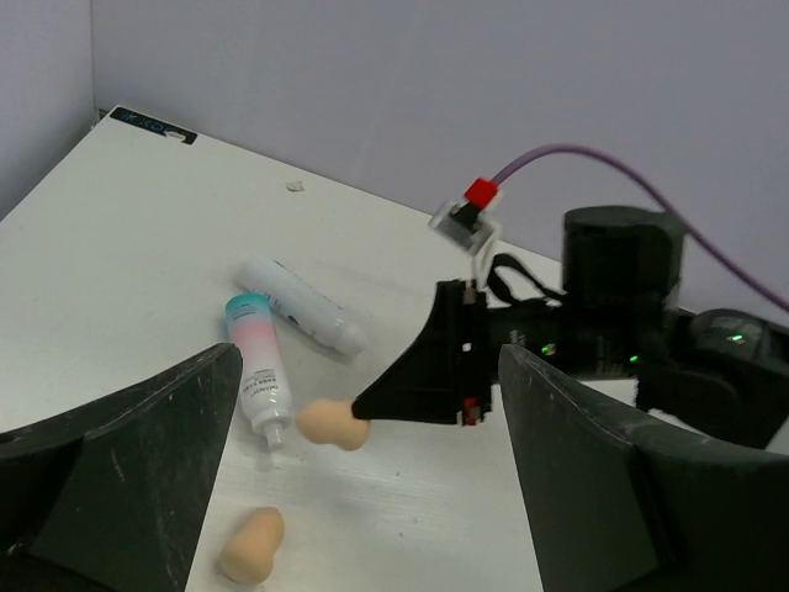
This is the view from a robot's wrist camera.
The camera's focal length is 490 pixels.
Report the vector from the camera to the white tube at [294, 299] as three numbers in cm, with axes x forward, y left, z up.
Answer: [51.5, 9.7, 0.2]
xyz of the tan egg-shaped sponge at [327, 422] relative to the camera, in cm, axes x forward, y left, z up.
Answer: [35.1, 4.2, -8.8]
